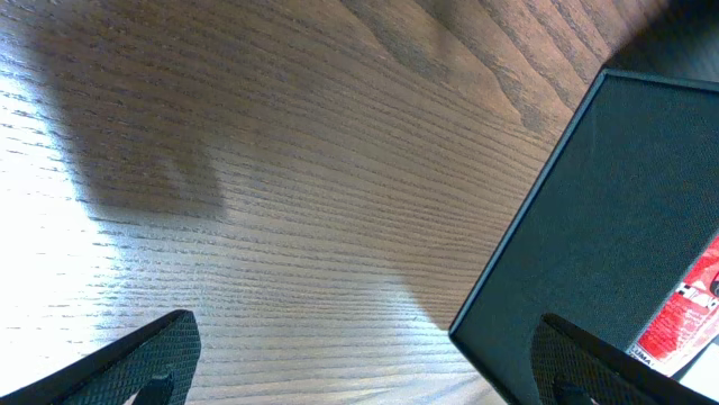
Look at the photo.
<question>find the forward offset of the red packet from the fingertips along the approach axis
I need it in centimeters. Number only.</question>
<answer>5.2</answer>
<question>How far is the red packet laterally from where the fingertips are in centimeters?</question>
<answer>14.6 to the right</answer>
